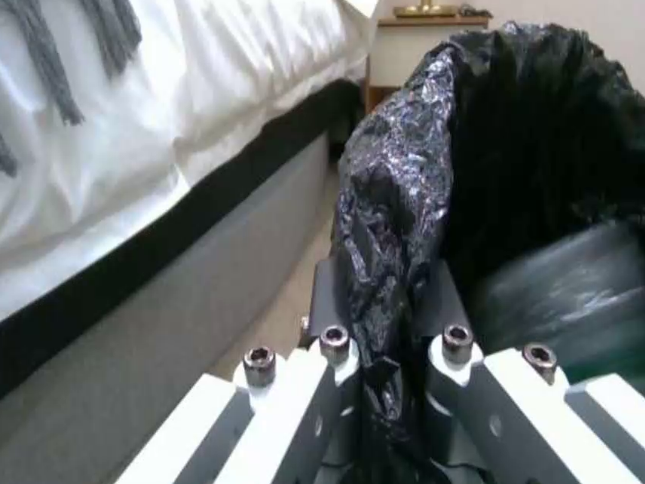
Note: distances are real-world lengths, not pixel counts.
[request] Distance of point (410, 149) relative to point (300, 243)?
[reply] around 862 millimeters
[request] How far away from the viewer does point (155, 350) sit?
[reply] around 553 millimeters
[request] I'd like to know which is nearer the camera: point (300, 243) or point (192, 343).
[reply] point (192, 343)
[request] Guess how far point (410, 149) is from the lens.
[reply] around 109 millimeters
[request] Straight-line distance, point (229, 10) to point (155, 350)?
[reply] around 385 millimeters
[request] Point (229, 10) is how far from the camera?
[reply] around 554 millimeters
